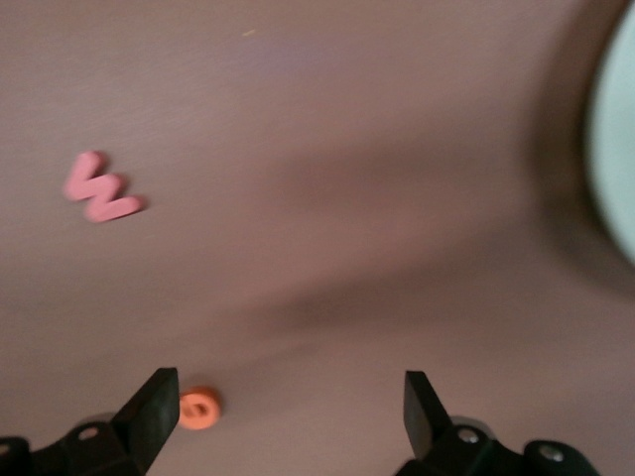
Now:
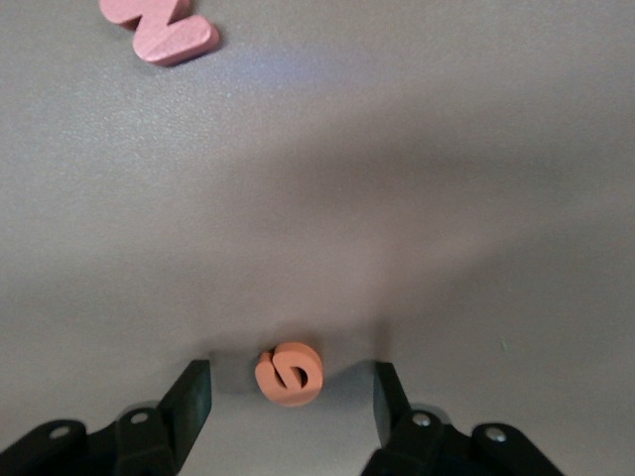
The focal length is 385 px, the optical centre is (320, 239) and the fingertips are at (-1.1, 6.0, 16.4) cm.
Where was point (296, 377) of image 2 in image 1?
[198, 411]
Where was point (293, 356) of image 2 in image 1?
[196, 396]
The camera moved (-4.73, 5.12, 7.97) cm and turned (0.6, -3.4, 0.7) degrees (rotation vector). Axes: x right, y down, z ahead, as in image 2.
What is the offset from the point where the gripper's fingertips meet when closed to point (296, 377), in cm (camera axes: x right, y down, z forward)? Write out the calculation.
Match in image 1: (198, 411)
Lens distortion: small
With the camera's turn undone = (198, 411) rotated by (-0.6, 3.4, -0.7) degrees = (224, 414)
Disparity in x = 224 - 296 = -72 px
Pixels from centre = 224 - 320 = -96 px
Depth = (focal length × move right - pixels from centre × move ahead) / disparity = (385 × (-4.73) - (-96) × 7.97) / (-72) = (-1821.05 - (-765.12)) / (-72) = -1055.93 / (-72) = 14.7 cm
Right of the camera = (x - centre x) × depth / focal length = (296 - 320) × 14.7 / 385 = -0.9 cm
Down from the camera = (y - centre y) × depth / focal length = (377 - 239) × 14.7 / 385 = 5.3 cm
Offset = (right, down, depth) - fingertips = (-0.9, 5.3, 14.7) - (-1.1, 6.0, 16.4) = (0.2, -0.7, -1.7) cm
Between the fingers? yes
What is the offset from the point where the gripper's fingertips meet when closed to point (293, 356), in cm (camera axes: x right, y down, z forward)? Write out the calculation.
Match in image 1: (196, 396)
Lens distortion: small
With the camera's turn undone = (196, 396) rotated by (-0.6, 3.4, -0.7) degrees = (222, 399)
Disparity in x = 222 - 293 = -71 px
Pixels from centre = 222 - 320 = -98 px
Depth = (focal length × move right - pixels from centre × move ahead) / disparity = (385 × (-4.73) - (-98) × 7.97) / (-71) = (-1821.05 - (-781.06)) / (-71) = -1039.99 / (-71) = 14.6 cm
Right of the camera = (x - centre x) × depth / focal length = (293 - 320) × 14.6 / 385 = -1.0 cm
Down from the camera = (y - centre y) × depth / focal length = (356 - 239) × 14.6 / 385 = 4.4 cm
Offset = (right, down, depth) - fingertips = (-1.0, 4.4, 14.6) - (-1.1, 6.0, 16.4) = (0.1, -1.6, -1.8) cm
Between the fingers? maybe
